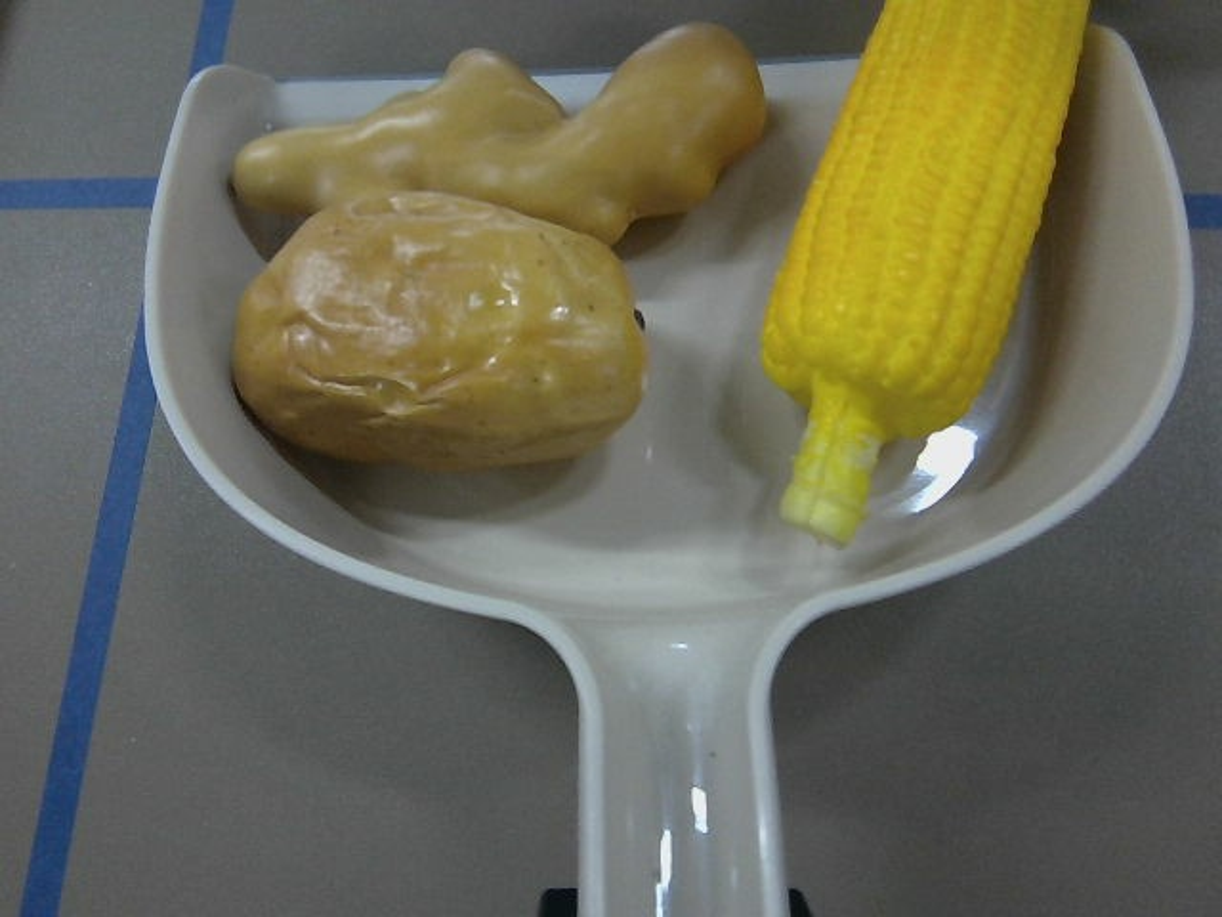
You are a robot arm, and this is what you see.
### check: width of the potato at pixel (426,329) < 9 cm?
Yes

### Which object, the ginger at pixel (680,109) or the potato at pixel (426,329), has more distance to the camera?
The ginger

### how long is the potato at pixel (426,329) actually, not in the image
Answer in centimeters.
Roughly 8.8 cm

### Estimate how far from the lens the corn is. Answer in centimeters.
Roughly 18.7 cm

